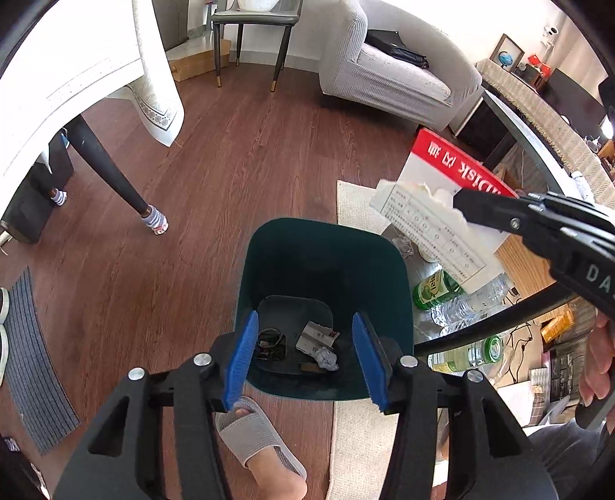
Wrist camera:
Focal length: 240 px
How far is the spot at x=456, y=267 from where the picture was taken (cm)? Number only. 9.9
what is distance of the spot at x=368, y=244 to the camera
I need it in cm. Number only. 33.8
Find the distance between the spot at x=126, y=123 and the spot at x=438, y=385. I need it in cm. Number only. 127.3
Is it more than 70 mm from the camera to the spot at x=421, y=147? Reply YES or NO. YES.
